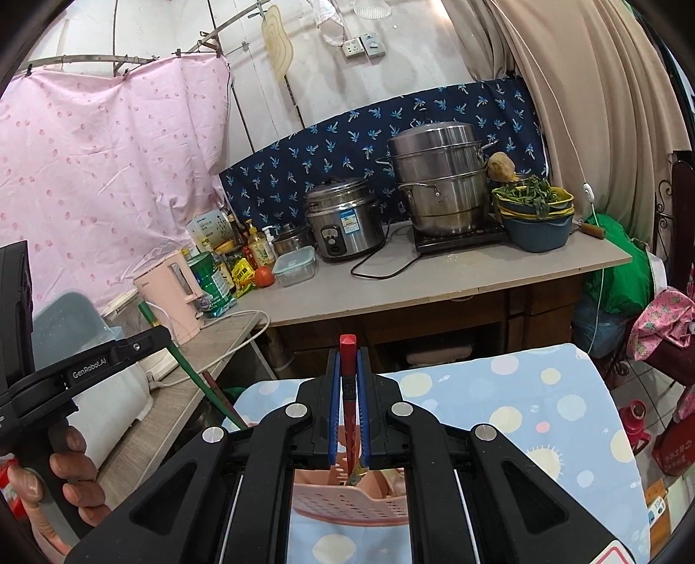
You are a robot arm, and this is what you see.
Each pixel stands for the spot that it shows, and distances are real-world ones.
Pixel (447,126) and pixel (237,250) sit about 0.88 m from each other.
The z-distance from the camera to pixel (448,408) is 0.35 m.
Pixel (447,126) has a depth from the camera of 0.59 m.
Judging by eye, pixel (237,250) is 1.01 m from the camera.
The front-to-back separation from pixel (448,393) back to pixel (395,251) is 0.51 m.
